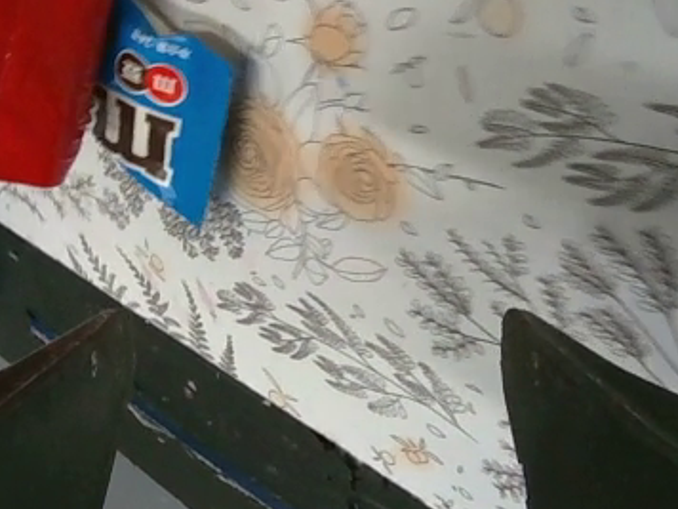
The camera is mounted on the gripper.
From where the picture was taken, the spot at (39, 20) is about 19.4 cm away.
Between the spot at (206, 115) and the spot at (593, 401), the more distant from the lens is the spot at (206, 115).
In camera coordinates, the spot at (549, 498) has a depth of 11.9 cm.
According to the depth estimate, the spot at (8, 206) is 37.6 cm from the camera.
